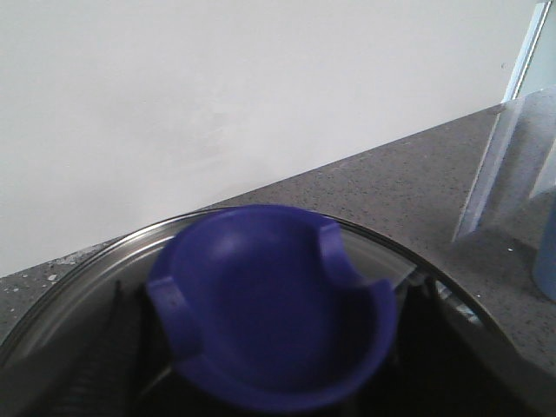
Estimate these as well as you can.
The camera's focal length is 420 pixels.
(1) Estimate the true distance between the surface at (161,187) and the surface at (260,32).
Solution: about 6.5 in
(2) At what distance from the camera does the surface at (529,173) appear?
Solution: about 19.8 in
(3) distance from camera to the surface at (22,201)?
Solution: about 13.1 in
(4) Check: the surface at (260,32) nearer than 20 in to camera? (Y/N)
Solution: Y
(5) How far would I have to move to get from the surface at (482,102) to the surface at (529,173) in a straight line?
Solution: about 6.9 in
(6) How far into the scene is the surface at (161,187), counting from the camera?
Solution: about 15.6 in
